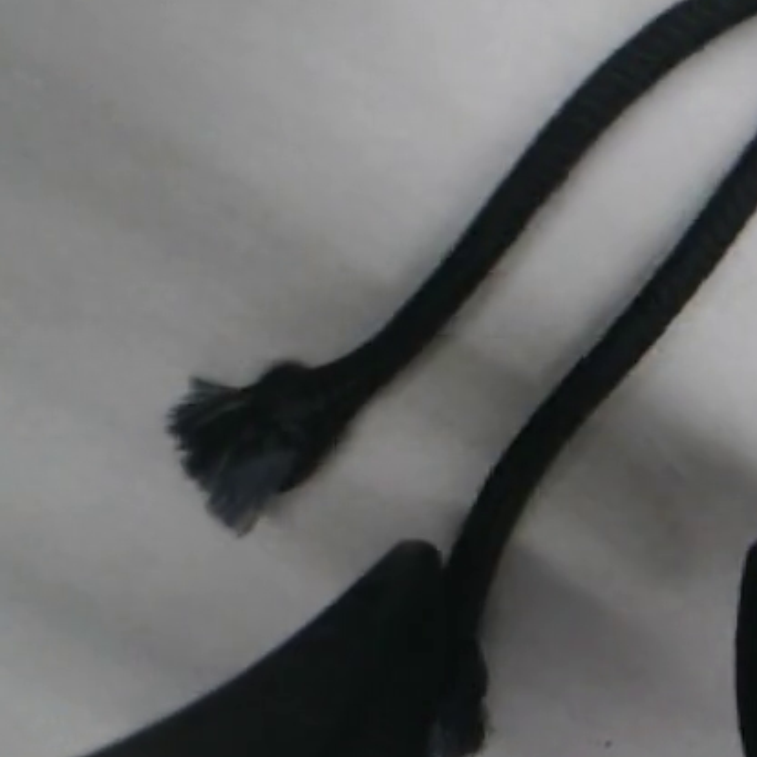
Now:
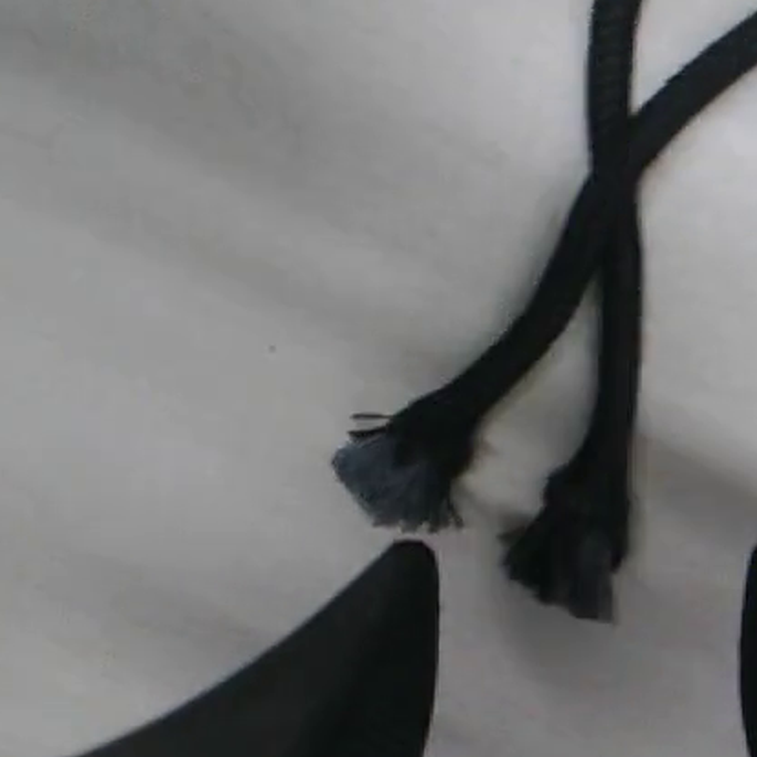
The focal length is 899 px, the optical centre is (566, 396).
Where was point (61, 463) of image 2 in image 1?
out of view
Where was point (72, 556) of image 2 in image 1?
out of view
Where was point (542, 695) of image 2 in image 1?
out of view
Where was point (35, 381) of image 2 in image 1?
hidden
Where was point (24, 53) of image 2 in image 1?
[403, 421]
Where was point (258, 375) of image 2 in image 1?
out of view
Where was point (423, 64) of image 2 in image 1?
out of view
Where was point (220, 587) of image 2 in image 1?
out of view
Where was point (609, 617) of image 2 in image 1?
out of view
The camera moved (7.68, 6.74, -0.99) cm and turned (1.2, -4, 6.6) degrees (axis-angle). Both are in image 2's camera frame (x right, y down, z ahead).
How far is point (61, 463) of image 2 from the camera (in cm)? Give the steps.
In image 1: out of view, so can't triangulate
Depth ≈ 16.5 cm
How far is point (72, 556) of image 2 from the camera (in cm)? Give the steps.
In image 1: out of view, so can't triangulate
Depth ≈ 16.8 cm
